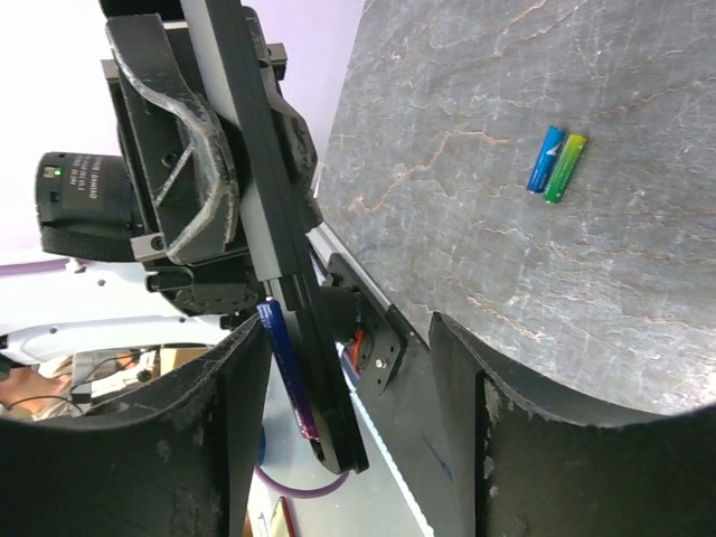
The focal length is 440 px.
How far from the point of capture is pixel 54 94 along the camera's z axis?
543mm

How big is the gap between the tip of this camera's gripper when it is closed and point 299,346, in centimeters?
3.7

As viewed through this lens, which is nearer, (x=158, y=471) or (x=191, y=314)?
(x=158, y=471)

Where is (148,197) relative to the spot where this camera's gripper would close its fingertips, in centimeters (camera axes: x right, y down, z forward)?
(-8.5, -4.8, 3.4)

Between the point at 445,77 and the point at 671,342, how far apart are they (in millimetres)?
290

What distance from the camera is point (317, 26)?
23.94 inches

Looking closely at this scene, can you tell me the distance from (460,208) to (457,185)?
2.2 centimetres

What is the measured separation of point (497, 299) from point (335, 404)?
236 mm

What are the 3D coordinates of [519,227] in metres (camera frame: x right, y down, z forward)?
(0.115, -0.029, 0.308)

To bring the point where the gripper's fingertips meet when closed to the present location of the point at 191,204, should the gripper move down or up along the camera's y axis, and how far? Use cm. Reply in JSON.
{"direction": "up", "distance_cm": 4.3}

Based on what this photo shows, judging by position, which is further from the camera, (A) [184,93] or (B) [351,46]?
(B) [351,46]

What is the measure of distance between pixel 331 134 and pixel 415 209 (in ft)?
0.849

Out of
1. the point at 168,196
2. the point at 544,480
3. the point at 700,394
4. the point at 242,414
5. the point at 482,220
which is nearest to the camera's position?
the point at 544,480

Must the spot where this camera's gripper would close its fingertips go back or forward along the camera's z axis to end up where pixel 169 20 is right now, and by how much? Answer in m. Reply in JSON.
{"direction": "forward", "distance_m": 0.054}

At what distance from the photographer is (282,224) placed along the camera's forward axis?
109mm

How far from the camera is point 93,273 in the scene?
0.309 metres

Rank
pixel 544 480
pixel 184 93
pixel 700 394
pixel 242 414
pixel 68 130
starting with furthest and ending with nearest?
pixel 68 130
pixel 700 394
pixel 184 93
pixel 242 414
pixel 544 480

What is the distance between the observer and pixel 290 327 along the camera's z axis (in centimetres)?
11.6

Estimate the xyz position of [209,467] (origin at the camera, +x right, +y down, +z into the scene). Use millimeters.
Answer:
(-29, 39, 86)

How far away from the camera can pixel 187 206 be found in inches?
6.60

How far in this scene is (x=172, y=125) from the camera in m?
0.172

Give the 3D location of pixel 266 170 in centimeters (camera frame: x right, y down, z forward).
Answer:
(-2.2, -2.4, 10.8)

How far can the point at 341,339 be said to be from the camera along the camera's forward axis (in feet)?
1.558

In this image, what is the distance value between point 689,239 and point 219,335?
0.359 m

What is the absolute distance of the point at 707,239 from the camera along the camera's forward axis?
0.206 m

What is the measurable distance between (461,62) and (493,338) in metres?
0.240

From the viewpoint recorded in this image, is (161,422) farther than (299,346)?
No
